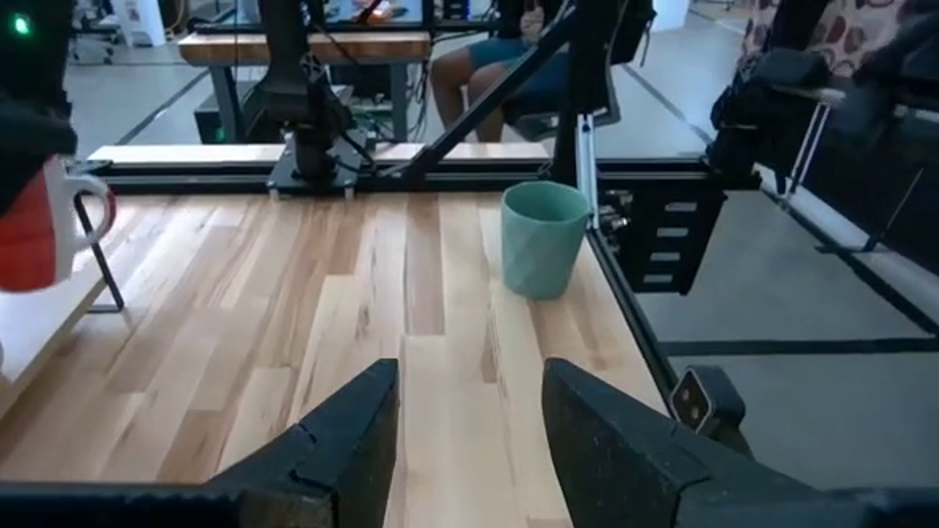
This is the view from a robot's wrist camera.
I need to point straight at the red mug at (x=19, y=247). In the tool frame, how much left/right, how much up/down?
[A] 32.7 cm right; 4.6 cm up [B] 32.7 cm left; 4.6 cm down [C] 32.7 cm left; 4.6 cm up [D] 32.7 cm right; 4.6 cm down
B
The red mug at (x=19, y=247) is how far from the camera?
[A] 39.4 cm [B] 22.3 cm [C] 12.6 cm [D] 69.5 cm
A
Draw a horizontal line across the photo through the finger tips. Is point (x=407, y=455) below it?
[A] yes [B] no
A
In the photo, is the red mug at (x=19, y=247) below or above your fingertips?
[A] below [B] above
B
